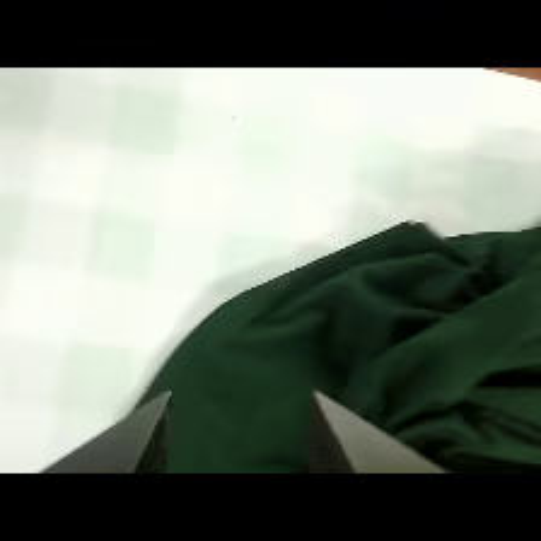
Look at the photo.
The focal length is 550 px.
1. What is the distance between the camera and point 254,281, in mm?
348mm
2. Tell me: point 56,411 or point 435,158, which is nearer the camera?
point 56,411
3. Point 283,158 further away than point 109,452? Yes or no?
yes
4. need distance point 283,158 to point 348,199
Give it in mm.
51mm
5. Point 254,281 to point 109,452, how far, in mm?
219mm
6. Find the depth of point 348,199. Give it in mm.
364mm
